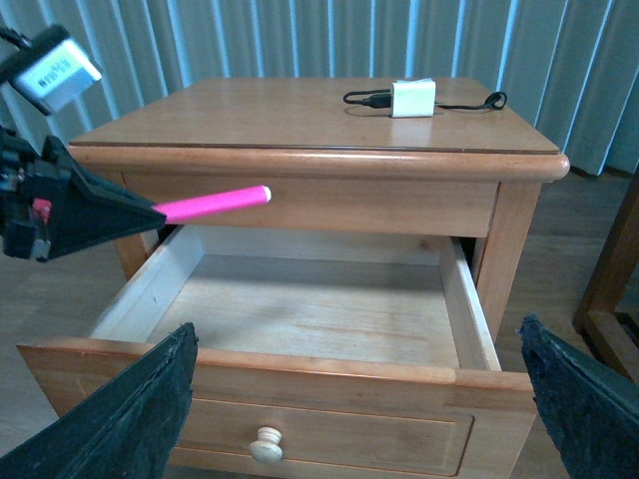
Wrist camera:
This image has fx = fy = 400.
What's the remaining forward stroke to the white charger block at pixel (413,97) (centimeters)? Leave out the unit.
39.9
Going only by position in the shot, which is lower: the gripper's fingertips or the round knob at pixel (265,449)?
The round knob at pixel (265,449)
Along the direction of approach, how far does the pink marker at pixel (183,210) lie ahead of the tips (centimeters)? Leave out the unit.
17.7
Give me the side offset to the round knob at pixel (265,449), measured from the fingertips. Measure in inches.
1.9 to the left
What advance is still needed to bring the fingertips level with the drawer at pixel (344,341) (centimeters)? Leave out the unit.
24.5
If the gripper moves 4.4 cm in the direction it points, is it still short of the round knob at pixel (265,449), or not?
Yes
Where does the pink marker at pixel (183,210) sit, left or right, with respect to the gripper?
left
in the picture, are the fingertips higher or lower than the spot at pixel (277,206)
Lower
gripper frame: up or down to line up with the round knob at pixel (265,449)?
down
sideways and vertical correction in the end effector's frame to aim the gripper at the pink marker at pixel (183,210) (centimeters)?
10.4 to the left; 4.9 down
